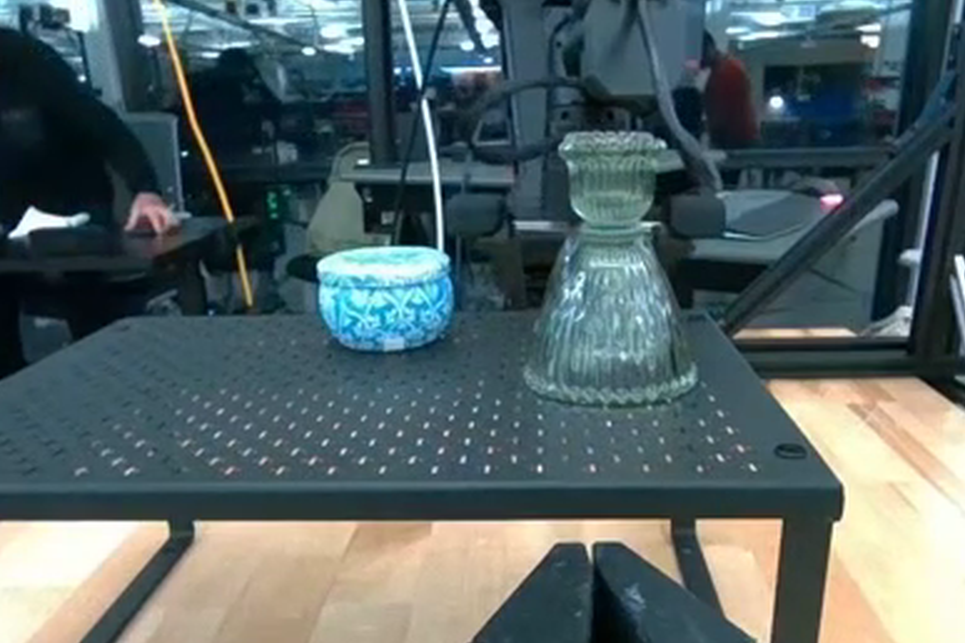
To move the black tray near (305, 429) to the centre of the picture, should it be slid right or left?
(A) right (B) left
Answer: A
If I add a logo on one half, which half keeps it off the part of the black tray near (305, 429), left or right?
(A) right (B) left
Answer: A
